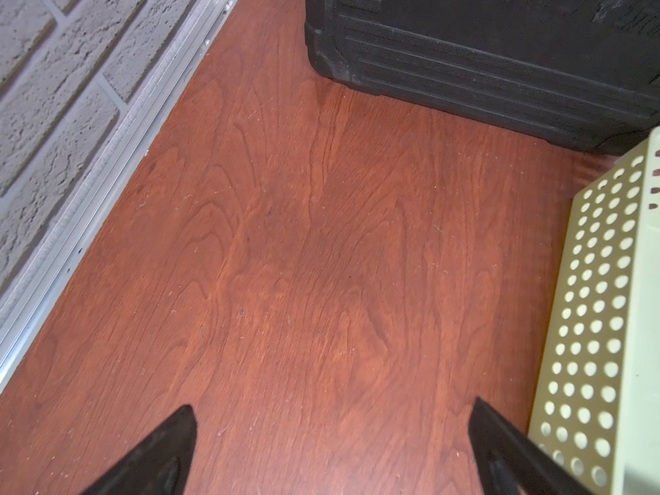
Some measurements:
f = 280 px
**Question:** how far is it the spot at pixel 202,375 to the spot at pixel 548,130
In mm, please. A rough figure will do. Digits only.
**Answer:** 408

**Question:** how far is it the spot at pixel 75,170 to the spot at pixel 199,46
In mm, please. A rough figure will do. Digits only.
**Answer:** 211

**Question:** how far is it the spot at pixel 372,102 to the spot at pixel 93,407
In mm, please. A rough figure will do. Digits only.
**Answer:** 383

**Question:** How far back from the lens is the spot at pixel 548,130 in mm? A rough figure will do. Digits only.
**Answer:** 291

**Question:** what depth is the spot at pixel 199,46 at
In mm, please. A rough figure will do. Digits only.
**Answer:** 375

**Question:** Camera-wise, the spot at pixel 202,375 or the spot at pixel 372,102, which is closer?
**Answer:** spot at pixel 202,375

